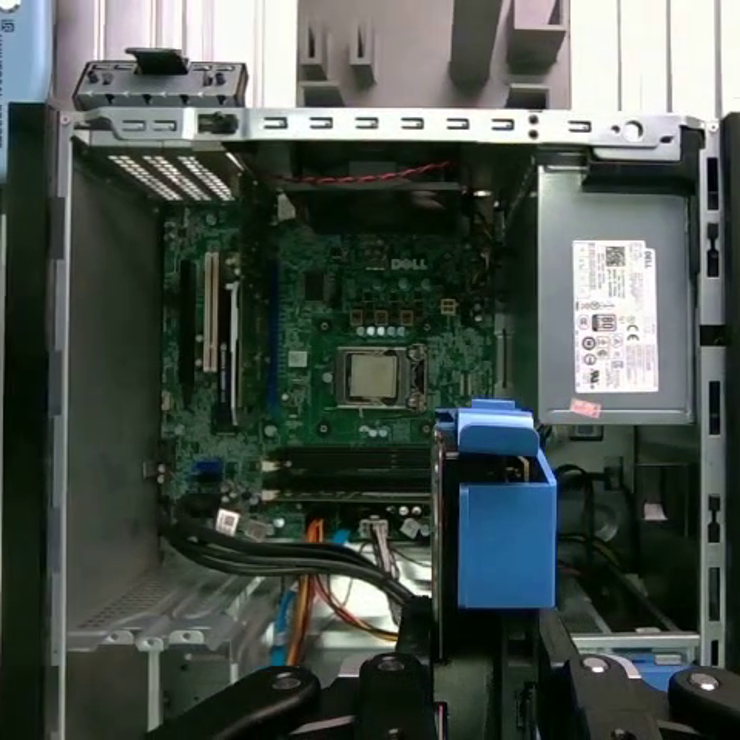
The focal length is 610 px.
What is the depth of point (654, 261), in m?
0.311
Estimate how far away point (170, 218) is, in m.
0.443
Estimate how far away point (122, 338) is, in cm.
39.1
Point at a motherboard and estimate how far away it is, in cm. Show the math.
Position in the image: (315, 347)
Edge pixels: (163, 370), (493, 374)
Size in pixels = √((493 − 163)² + (374 − 370)²) = 330 px
Physical size ≈ 24.0 cm
Depth = focal length × physical size / size in pixels = 610 × 24.0 / 330 = 44.4 cm
